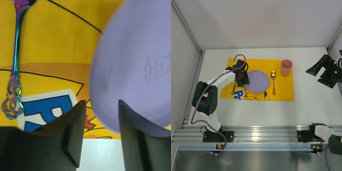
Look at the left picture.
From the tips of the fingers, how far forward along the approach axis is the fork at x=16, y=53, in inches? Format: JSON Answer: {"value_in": 1.6}
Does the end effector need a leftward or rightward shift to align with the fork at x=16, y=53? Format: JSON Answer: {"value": "left"}
